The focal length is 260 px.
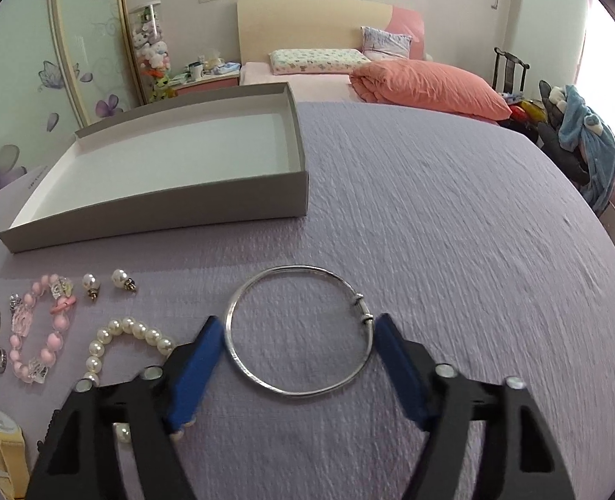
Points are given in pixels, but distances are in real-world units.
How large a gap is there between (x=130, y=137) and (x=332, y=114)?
0.259 m

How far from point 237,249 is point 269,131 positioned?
0.487ft

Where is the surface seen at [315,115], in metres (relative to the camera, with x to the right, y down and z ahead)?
(0.011, -0.155, 0.273)

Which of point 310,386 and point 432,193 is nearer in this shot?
point 310,386

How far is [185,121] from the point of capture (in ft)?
0.877

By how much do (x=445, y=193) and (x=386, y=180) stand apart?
5.2 centimetres

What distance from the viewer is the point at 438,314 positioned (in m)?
0.126

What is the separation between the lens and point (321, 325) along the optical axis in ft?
0.402

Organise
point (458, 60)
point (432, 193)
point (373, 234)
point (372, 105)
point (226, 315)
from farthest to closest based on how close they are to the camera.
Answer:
point (458, 60)
point (372, 105)
point (432, 193)
point (373, 234)
point (226, 315)

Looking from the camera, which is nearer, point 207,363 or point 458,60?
point 207,363

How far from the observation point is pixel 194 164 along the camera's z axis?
8.12 inches

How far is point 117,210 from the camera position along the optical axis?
0.441ft

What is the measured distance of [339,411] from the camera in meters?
0.097

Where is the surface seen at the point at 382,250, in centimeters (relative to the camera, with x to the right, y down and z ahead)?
(4.5, 0.0, 15.2)

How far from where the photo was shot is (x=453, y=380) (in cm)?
6.6

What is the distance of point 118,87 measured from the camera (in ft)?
3.939

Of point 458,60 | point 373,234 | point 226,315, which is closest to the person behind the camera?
point 226,315

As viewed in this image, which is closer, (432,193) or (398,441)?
(398,441)

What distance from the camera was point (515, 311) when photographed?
124 millimetres

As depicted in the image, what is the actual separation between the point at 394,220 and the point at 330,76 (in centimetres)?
155.5

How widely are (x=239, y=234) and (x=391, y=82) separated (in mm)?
987

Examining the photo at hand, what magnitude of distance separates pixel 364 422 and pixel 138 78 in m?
2.364

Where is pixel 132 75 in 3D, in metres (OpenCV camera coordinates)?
(-1.346, -1.371, 1.342)
